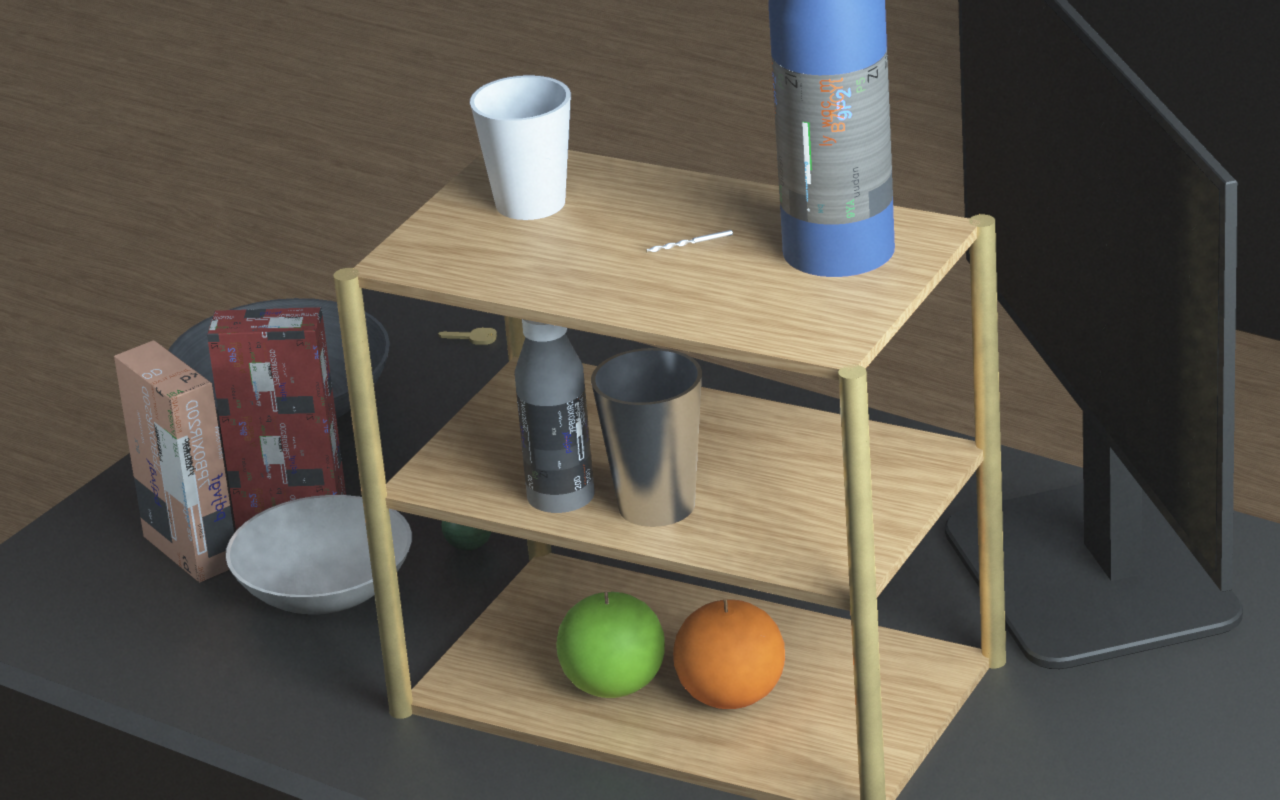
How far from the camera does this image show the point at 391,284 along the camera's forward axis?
2556 mm

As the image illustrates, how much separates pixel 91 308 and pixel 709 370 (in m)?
2.186

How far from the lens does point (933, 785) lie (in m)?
2.636

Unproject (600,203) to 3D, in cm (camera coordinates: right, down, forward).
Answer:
(-2.8, -13.8, 263.3)

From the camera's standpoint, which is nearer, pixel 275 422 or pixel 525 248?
pixel 525 248

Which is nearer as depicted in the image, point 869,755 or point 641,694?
point 869,755

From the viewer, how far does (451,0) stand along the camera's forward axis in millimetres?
5964

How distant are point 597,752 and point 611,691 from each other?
0.050 meters

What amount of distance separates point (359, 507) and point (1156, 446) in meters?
0.659

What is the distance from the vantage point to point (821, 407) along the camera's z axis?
3.086 meters

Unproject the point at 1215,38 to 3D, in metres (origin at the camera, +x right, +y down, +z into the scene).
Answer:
(0.720, -0.452, 4.709)

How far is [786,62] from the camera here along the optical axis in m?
2.451

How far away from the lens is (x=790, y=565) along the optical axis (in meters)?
2.547

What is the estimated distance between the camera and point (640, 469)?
8.437 ft

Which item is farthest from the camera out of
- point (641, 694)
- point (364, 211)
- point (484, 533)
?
point (364, 211)

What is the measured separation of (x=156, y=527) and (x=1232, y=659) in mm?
845

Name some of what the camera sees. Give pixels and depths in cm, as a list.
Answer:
- bowl (311, 554): 293.6 cm
- monitor (1112, 332): 267.2 cm

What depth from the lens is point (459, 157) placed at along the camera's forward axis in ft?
18.015
